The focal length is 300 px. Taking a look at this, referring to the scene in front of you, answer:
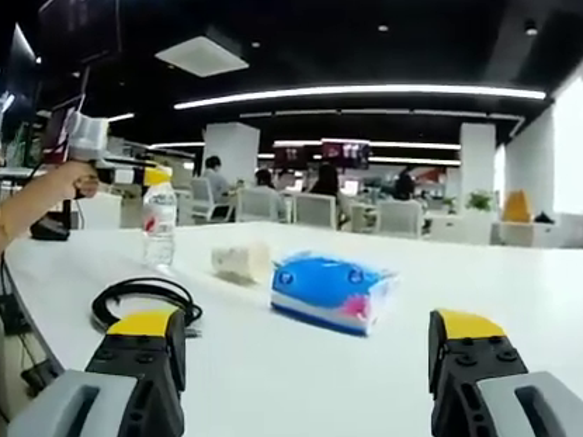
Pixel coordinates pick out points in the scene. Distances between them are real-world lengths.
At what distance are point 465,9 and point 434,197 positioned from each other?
3.48m

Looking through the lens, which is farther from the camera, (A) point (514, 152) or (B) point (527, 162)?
(A) point (514, 152)

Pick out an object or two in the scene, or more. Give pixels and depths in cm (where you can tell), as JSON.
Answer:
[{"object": "white table", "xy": [555, 332]}, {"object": "blue tissue pack", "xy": [333, 290], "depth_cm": 35.0}, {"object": "pale roll", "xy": [239, 259], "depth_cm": 47.6}, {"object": "coiled black cable", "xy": [145, 299]}]

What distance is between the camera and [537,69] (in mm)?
2852

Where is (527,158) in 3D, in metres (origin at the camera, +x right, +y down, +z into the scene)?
(4.341, -0.961, 4.129)

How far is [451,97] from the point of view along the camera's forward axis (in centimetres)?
445.5

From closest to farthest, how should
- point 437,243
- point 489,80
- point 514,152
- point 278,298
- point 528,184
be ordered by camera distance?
point 278,298 → point 437,243 → point 489,80 → point 528,184 → point 514,152

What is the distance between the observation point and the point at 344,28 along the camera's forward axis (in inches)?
122.78

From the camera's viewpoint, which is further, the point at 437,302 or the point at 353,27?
the point at 353,27

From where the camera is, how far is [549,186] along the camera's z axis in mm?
3376

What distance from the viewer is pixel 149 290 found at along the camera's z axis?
35.6 centimetres

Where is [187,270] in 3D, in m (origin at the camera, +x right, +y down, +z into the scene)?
(-0.187, 0.097, 0.512)

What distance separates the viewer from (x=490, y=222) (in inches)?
119.26

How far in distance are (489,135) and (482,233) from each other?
301.4 centimetres

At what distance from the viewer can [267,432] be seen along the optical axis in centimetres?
16.3

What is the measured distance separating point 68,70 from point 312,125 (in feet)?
16.56

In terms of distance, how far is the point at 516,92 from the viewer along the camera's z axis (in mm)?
3518

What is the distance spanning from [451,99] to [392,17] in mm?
2472
